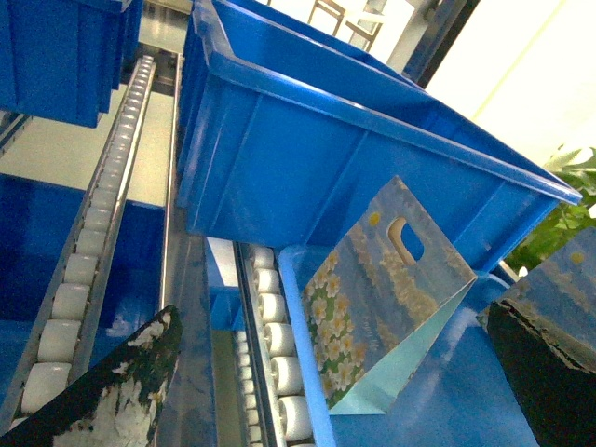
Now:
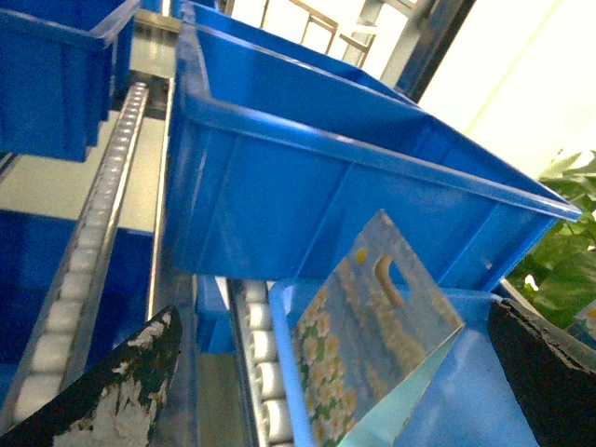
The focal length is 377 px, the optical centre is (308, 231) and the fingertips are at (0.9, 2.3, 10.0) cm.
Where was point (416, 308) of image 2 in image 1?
[429, 264]
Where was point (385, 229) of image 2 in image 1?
[399, 194]
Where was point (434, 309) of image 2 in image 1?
[447, 264]
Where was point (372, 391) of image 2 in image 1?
[382, 343]
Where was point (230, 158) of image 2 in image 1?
[251, 118]
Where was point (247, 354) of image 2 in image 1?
[255, 314]
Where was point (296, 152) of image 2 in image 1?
[314, 116]
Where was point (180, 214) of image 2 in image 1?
[196, 174]
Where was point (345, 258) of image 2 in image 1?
[358, 222]
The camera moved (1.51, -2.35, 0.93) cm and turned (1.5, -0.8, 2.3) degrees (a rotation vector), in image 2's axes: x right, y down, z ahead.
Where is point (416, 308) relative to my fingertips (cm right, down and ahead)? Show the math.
In image 1: (429, 264)
Lens distortion: small
Corrected for the turn = (429, 264) rotated by (-1.5, 0.8, -2.3) degrees = (437, 269)
Shift in y = 269 - 308 = -39 px
Pixels from centre = 269 - 231 = 38 px
Depth = (focal length * move down - pixels from centre * move ahead) / shift = (377 * (-2.35) - 38 * 0.93) / (-39) = (-885.95 - 35.34) / (-39) = -921.29 / (-39) = 23.6 cm
Right of the camera = (x - centre x) * depth / focal length = (416 - 308) * 23.6 / 377 = 6.8 cm
Down from the camera = (y - centre y) * depth / focal length = (308 - 231) * 23.6 / 377 = 4.8 cm
From the fingertips = (right, down, depth) - fingertips = (6.8, 4.8, 23.6) - (0.9, 2.3, 10.0) = (5.9, 2.5, 13.6) cm
Would closing now pinch that exact spot? no
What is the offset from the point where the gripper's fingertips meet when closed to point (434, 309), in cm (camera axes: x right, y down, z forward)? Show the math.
In image 1: (447, 264)
Lens distortion: small
Corrected for the turn = (447, 264) rotated by (-1.5, 0.8, -2.3) degrees = (455, 268)
Shift in y = 268 - 309 = -41 px
Pixels from centre = 268 - 231 = 37 px
Depth = (focal length * move down - pixels from centre * move ahead) / shift = (377 * (-2.35) - 37 * 0.93) / (-41) = (-885.95 - 34.41) / (-41) = -920.36 / (-41) = 22.4 cm
Right of the camera = (x - centre x) * depth / focal length = (434 - 308) * 22.4 / 377 = 7.5 cm
Down from the camera = (y - centre y) * depth / focal length = (309 - 231) * 22.4 / 377 = 4.6 cm
From the fingertips = (right, down, depth) - fingertips = (7.5, 4.6, 22.4) - (0.9, 2.3, 10.0) = (6.6, 2.3, 12.4) cm
Would closing now pinch that exact spot? no
